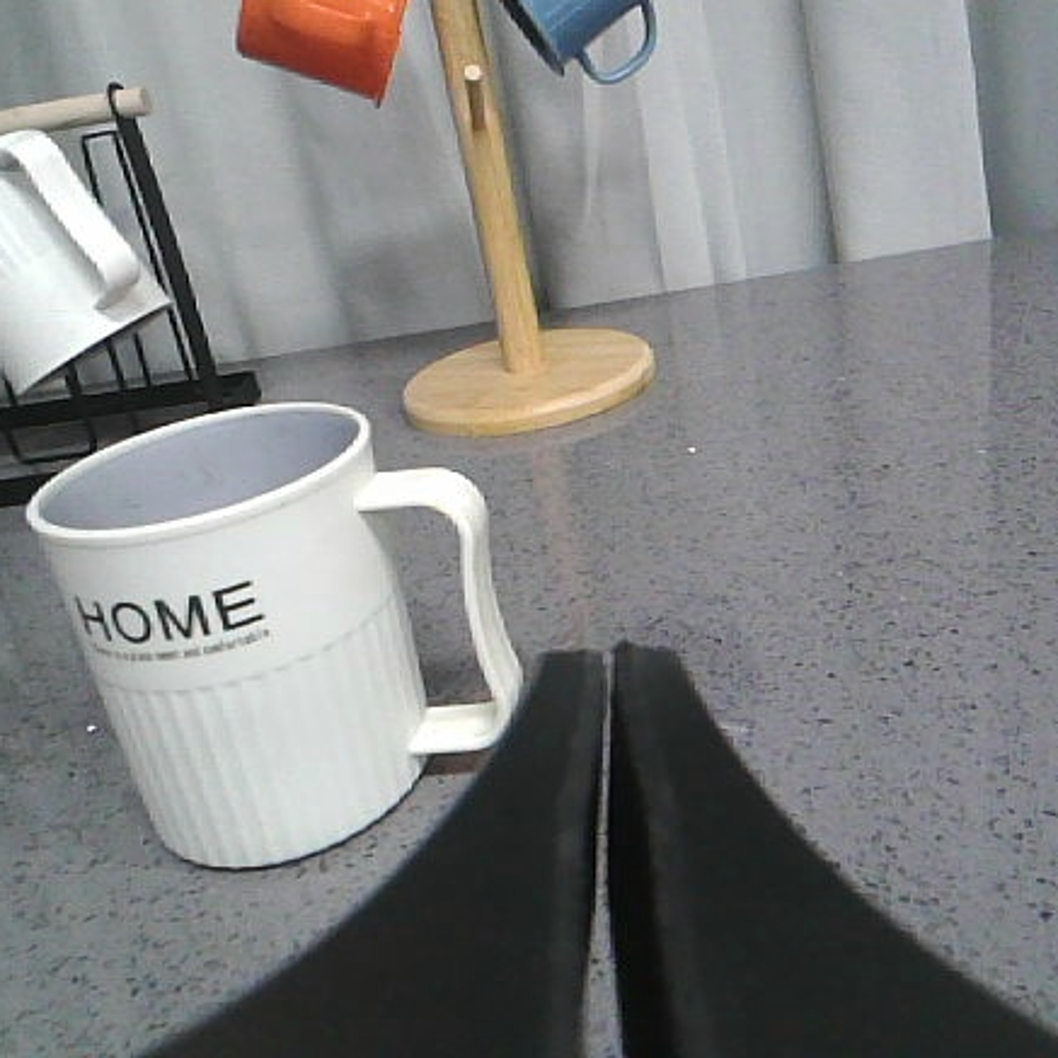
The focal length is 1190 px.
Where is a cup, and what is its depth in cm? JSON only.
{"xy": [250, 625], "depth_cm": 27.4}
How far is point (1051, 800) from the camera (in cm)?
27.9
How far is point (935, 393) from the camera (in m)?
0.528
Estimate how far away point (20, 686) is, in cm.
41.2
